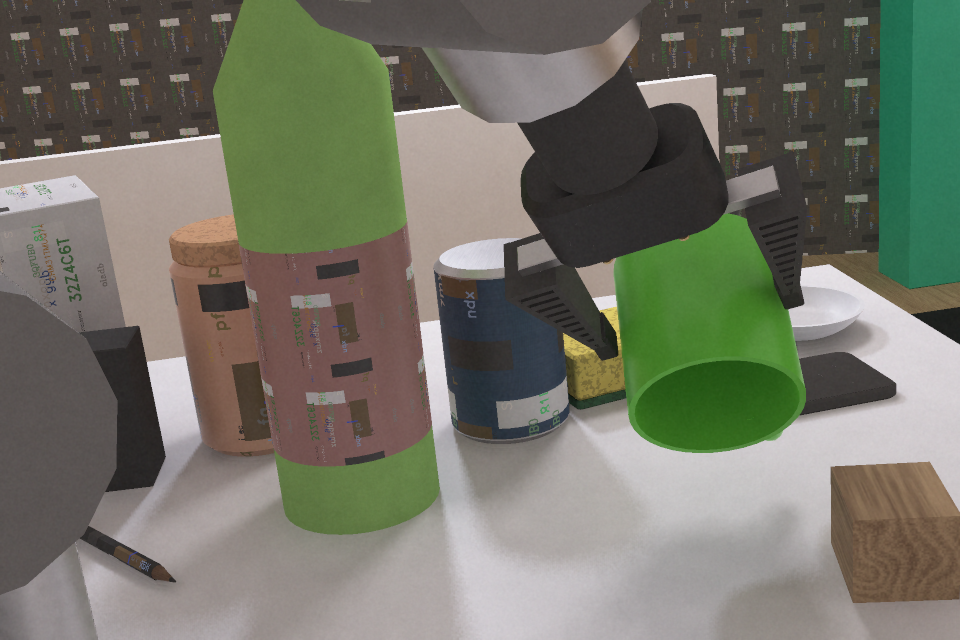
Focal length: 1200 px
estimated depth of the can at pixel x=496, y=351: 69.7 cm
the pencil at pixel x=126, y=555 to the block at pixel x=895, y=533 depth separation: 10.6 cm
dist the can at pixel x=496, y=351 to the mug at pixel x=704, y=322: 18.4 cm
closest to lens, the mug at pixel x=704, y=322 or the spot at pixel x=737, y=453: the mug at pixel x=704, y=322
foreground pick, the spot at pixel x=567, y=215 vs the spot at pixel x=758, y=84: the spot at pixel x=567, y=215
viewer distance to the spot at pixel x=711, y=368: 61.6 cm
